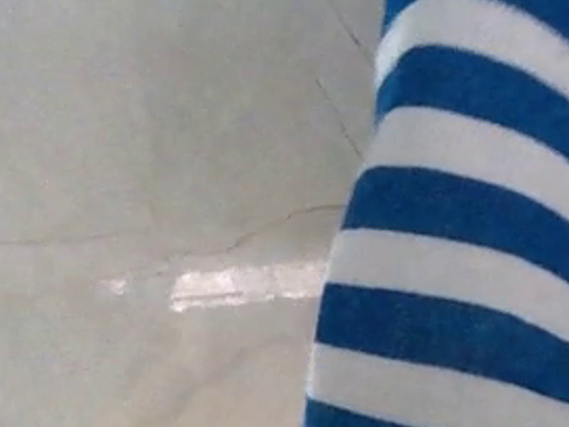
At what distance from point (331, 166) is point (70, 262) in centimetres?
4.4

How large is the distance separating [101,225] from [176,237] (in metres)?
0.011

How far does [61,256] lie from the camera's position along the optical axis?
0.444 feet

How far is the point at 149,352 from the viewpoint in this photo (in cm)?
14.1

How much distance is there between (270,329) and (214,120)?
3.6 cm

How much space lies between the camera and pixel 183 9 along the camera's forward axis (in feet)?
0.400

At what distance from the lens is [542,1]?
8.0 centimetres

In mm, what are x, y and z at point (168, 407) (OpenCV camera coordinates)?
(-20, 34, 145)

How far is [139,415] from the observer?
0.146 meters

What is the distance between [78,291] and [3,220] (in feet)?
0.051

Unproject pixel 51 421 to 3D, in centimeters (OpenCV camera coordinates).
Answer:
(-4.0, 3.6, 14.6)

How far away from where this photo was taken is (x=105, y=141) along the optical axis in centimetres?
12.9

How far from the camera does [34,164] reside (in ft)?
0.428

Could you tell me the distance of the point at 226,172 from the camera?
0.130 m

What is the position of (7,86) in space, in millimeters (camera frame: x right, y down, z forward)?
(-39, -17, 126)

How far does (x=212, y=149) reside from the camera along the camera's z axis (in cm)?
12.9
